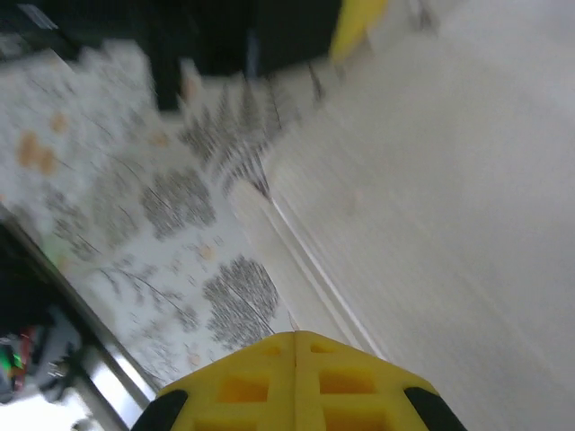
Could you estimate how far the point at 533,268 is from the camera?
153 mm

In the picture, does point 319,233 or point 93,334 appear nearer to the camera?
point 319,233

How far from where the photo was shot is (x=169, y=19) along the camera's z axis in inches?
4.22

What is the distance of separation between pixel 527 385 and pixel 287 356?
5.25 inches

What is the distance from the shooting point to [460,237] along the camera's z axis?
167 millimetres

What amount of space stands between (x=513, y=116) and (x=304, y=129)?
4.27 inches

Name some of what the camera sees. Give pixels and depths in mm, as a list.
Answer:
- box (449, 198): 171 mm
- metal rail (100, 378): 272 mm

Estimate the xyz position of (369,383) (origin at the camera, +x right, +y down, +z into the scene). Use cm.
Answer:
(1.6, 3.3, 6.8)

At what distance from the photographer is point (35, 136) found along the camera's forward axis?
1.162ft

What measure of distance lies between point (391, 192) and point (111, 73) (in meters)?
0.27

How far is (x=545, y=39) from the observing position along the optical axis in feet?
0.53

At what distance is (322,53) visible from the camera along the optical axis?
14.3 centimetres

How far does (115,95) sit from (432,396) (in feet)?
1.07

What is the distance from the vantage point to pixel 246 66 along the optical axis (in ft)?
0.48

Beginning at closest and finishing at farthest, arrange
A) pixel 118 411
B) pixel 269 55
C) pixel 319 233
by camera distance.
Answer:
pixel 269 55
pixel 319 233
pixel 118 411

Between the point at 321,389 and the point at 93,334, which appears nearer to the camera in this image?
the point at 321,389

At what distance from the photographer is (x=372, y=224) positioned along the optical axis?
18.7cm

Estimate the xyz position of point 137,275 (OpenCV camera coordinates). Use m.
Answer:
(-0.115, 0.045, 0.265)
